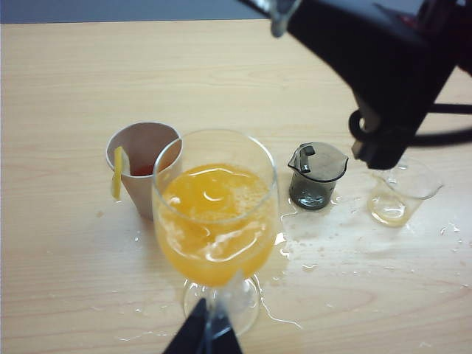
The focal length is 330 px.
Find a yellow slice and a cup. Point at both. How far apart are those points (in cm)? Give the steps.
Yellow slice: at (122, 161), depth ~ 30.1 cm
Cup: at (410, 184), depth ~ 42.6 cm
Gap in the image plane ~ 32.1 cm
Depth gap = 42.6 - 30.1 = 12.5 cm
Straight-line distance = sqrt(gap in the image plane**2 + depth gap**2) = sqrt(32.1**2 + 12.5**2) = 34.4 cm
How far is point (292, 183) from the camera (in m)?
0.394
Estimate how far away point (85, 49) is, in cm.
59.8
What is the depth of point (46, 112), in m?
0.491
